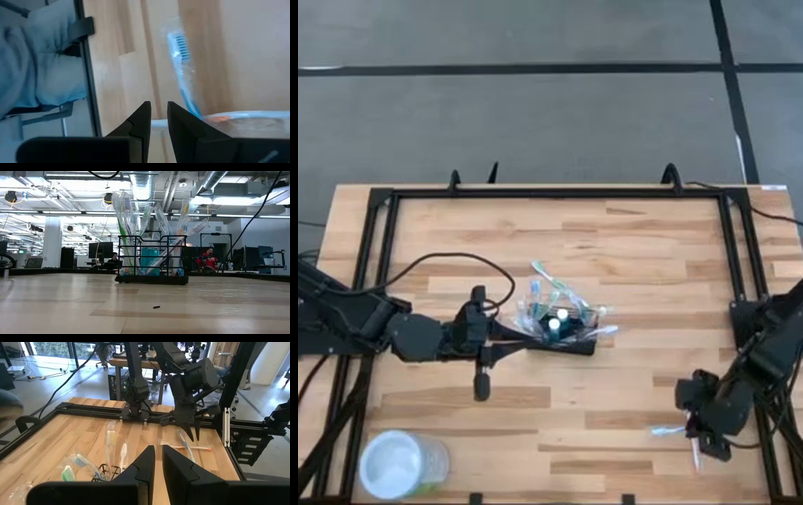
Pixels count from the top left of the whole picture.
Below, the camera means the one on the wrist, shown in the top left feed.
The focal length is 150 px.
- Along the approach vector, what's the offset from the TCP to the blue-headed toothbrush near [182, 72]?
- 6 cm.
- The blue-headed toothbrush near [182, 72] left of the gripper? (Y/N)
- N
